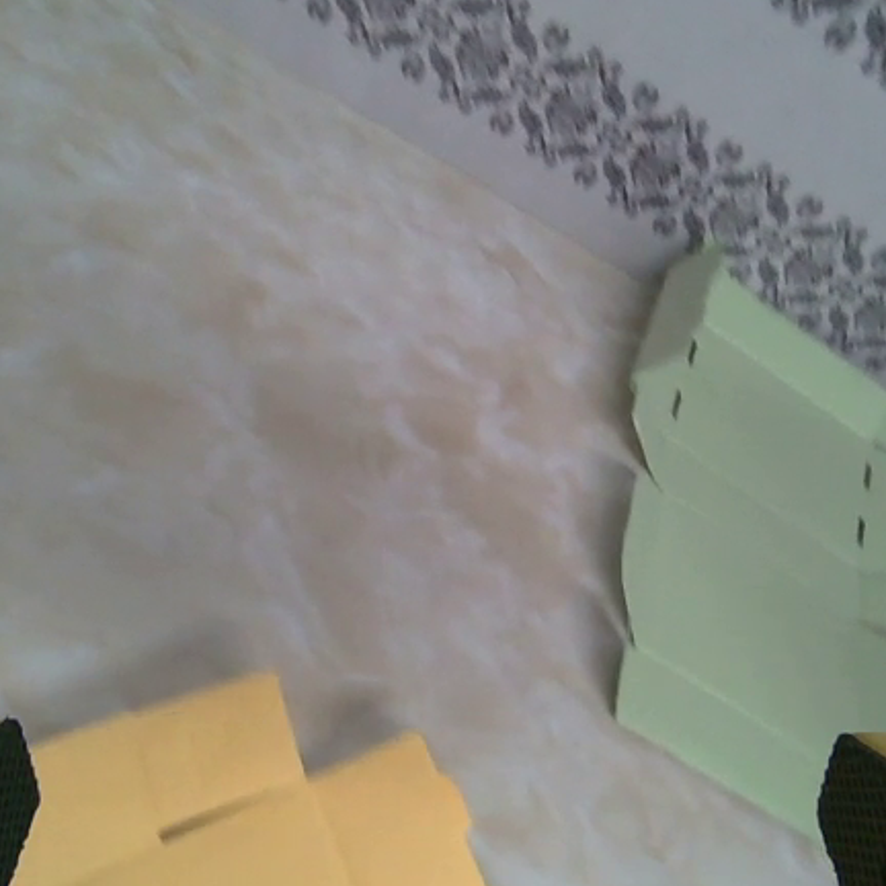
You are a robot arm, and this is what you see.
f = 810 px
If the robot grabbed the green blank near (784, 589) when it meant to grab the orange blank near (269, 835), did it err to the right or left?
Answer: right
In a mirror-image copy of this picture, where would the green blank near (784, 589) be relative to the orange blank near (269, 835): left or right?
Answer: left
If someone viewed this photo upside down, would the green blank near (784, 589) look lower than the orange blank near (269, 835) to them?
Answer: yes
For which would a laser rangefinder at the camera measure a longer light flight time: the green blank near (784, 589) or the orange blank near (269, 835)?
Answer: the green blank
